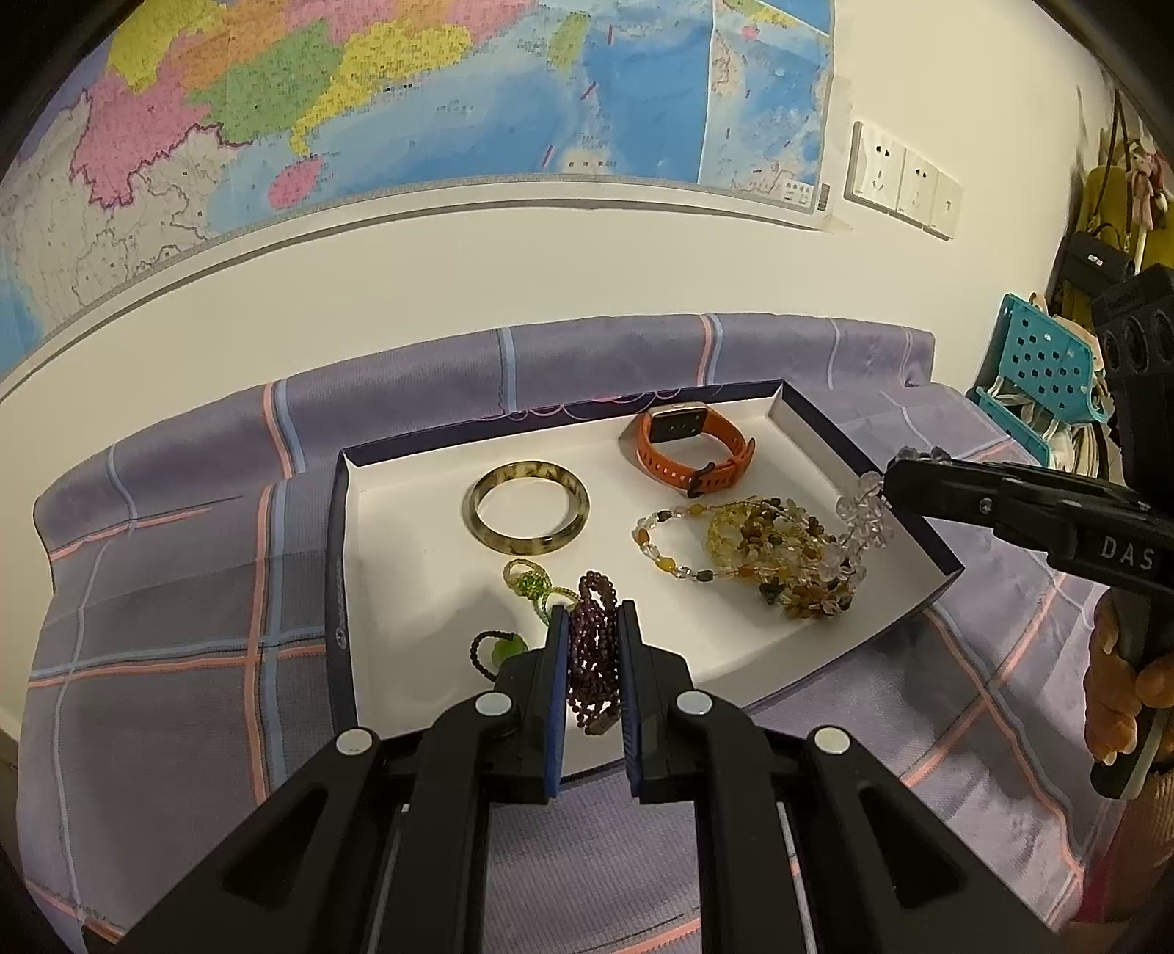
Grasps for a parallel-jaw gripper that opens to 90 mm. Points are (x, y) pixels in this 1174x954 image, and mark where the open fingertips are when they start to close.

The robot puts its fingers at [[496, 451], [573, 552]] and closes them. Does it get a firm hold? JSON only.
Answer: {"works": false, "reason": "blocked"}

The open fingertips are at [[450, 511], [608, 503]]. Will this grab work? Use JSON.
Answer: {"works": true}

